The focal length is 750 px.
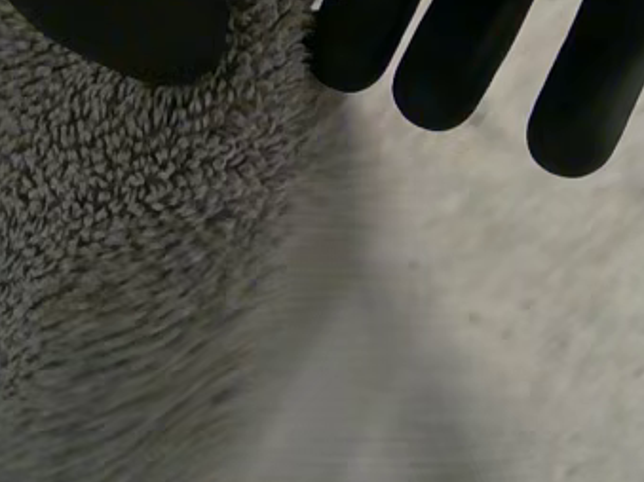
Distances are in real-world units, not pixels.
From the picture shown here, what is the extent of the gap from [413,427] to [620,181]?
0.778 ft

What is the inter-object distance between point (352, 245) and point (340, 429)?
127 mm

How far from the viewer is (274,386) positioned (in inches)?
21.10

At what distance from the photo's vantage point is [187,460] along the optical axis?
0.526 meters

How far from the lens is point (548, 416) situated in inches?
21.38

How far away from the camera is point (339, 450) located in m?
0.536

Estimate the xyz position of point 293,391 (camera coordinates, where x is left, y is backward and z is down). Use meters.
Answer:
(0.019, -0.537, 0.104)

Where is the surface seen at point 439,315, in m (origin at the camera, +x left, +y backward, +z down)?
(-0.084, -0.544, 0.053)

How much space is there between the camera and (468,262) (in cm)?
54.6

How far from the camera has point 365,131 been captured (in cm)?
54.9

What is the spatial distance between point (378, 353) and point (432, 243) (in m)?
0.087

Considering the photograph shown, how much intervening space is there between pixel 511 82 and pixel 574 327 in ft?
0.611

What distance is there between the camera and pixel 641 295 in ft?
1.808

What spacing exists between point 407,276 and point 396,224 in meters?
0.038

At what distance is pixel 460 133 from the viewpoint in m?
0.551

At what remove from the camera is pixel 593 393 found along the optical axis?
1.789 feet

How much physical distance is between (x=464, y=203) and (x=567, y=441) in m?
0.182

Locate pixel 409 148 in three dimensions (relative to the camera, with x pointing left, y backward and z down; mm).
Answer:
(-65, -549, -68)
